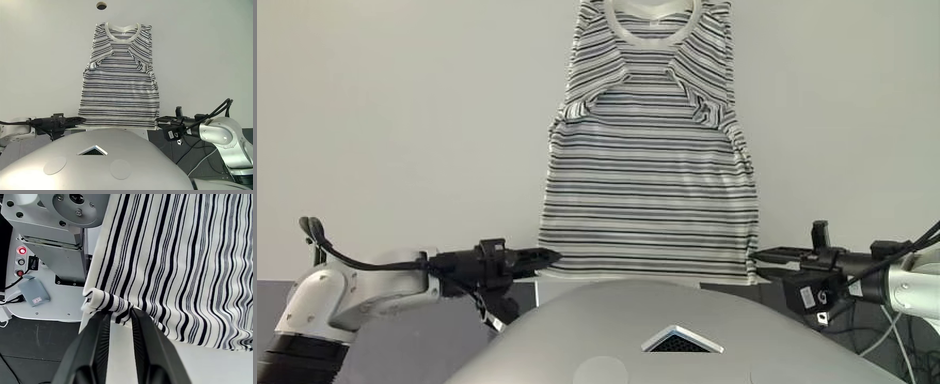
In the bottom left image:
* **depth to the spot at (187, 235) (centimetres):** 14.0
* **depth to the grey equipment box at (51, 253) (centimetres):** 24.1
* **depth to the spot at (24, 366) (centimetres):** 71.9
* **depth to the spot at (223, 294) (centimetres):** 14.7
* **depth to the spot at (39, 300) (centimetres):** 60.9
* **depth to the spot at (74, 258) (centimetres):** 25.7
